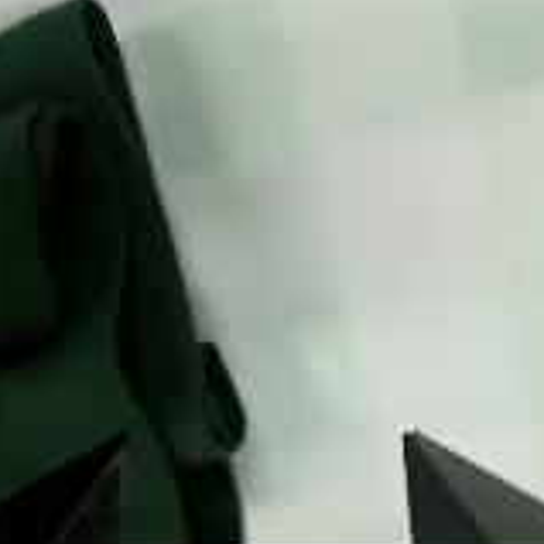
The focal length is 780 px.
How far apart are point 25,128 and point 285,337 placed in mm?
94

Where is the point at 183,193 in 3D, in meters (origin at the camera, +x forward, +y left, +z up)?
(0.222, 0.025, 0.022)

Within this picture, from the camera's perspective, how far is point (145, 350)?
0.228 meters

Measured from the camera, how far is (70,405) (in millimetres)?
232

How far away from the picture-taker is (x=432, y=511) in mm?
173

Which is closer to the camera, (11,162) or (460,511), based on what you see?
(460,511)

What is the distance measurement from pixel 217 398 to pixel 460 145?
0.321ft

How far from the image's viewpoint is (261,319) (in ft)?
0.728

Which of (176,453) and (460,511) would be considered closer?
(460,511)

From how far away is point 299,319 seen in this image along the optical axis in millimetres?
219

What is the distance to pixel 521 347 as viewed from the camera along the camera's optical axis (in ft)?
0.660

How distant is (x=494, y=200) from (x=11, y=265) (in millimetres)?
136

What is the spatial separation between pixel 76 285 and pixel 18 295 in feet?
0.061

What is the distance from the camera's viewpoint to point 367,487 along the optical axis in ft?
0.722

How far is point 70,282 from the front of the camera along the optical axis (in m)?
0.228

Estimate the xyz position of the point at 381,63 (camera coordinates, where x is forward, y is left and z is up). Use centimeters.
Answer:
(20.1, -2.8, 5.3)

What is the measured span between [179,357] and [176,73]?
80 mm

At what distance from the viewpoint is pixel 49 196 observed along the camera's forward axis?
22.6 centimetres

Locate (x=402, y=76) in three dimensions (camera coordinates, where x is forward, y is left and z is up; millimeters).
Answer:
(200, -33, 49)

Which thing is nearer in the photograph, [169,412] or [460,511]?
[460,511]

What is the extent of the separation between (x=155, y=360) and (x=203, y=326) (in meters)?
0.017
